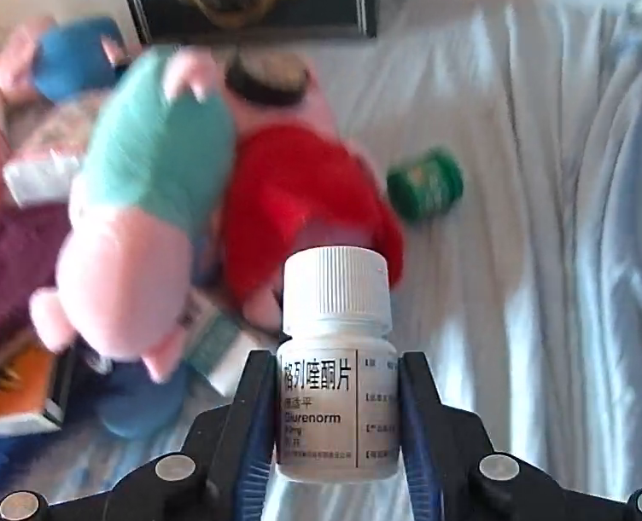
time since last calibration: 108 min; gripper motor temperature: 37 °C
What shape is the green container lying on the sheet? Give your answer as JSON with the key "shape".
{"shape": "cylindrical"}

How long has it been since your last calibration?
108 minutes

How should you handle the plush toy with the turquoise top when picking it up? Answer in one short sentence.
Grip it gently around its soft body and allow for the fabric squashing.

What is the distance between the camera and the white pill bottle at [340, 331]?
4.5 inches

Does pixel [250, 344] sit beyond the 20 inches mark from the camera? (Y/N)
N

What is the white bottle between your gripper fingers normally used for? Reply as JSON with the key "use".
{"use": "holding medicine tablets"}

